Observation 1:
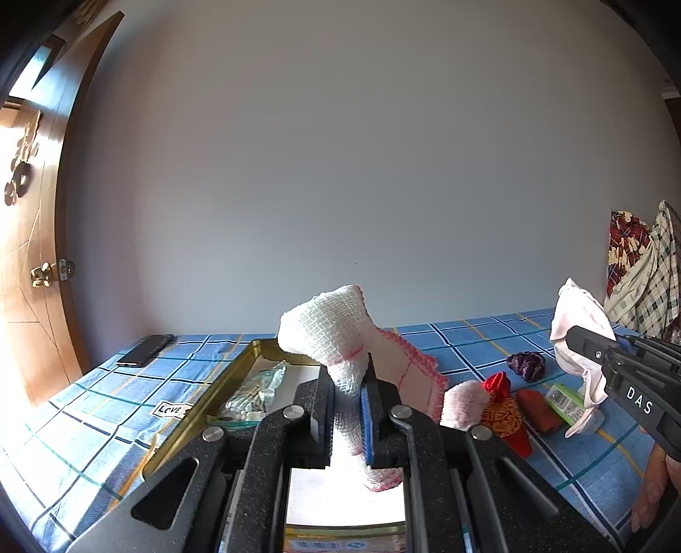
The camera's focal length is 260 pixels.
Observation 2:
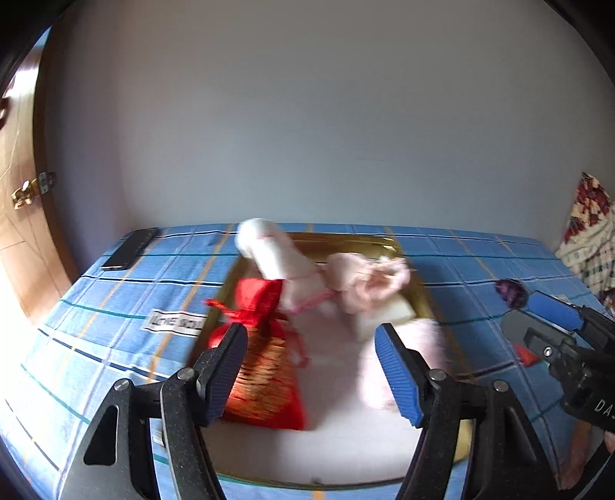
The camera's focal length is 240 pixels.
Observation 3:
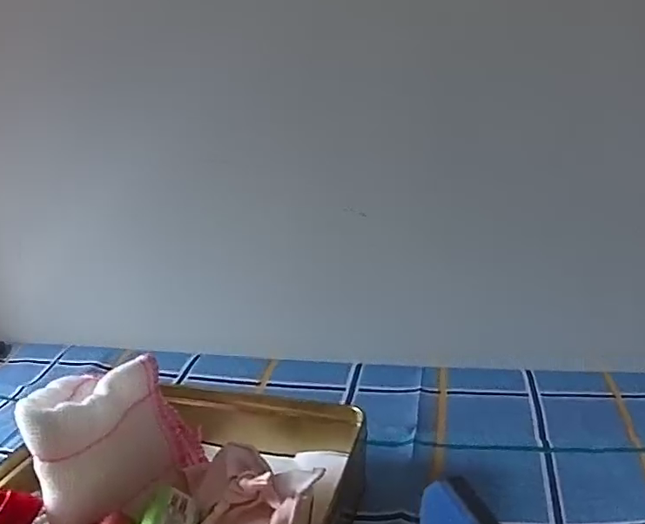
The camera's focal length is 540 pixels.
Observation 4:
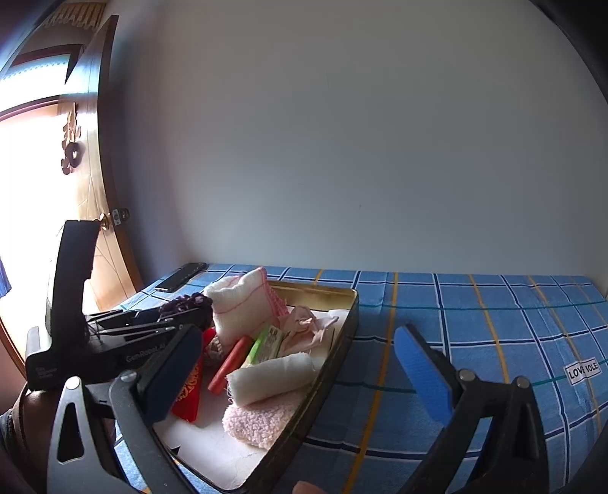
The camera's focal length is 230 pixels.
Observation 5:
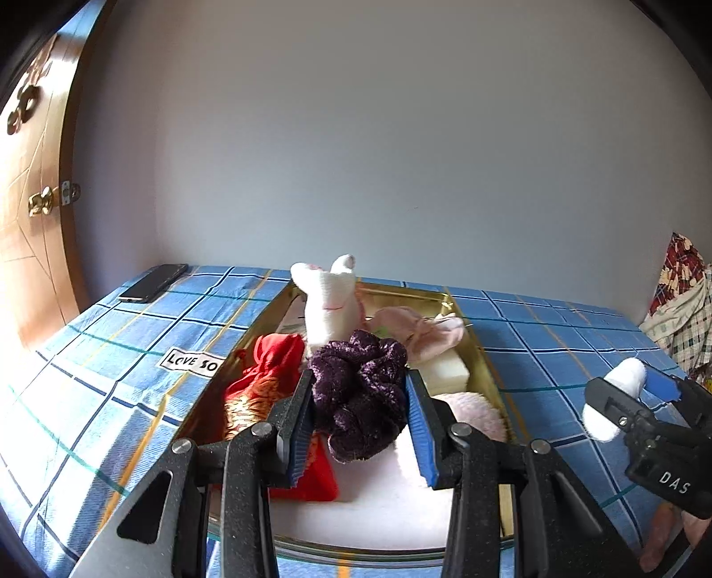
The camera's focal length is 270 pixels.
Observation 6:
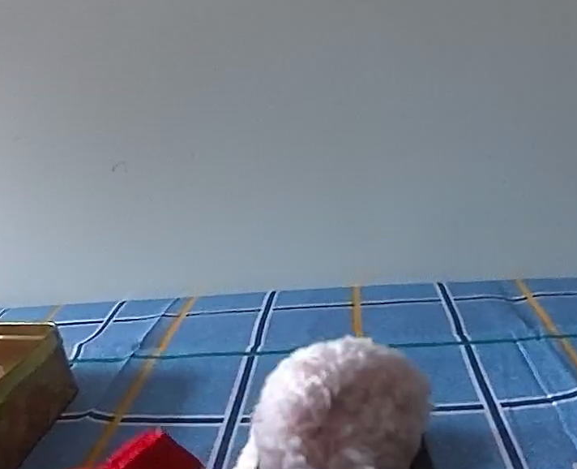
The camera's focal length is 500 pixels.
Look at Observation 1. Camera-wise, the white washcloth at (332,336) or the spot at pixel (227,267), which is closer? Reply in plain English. It looks like the white washcloth at (332,336) is nearer.
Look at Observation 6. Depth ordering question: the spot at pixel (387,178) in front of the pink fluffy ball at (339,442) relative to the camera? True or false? False
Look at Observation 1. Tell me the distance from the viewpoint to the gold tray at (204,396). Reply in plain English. 8.9 inches, roughly.
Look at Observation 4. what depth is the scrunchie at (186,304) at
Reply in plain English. Maybe 8.7 inches.
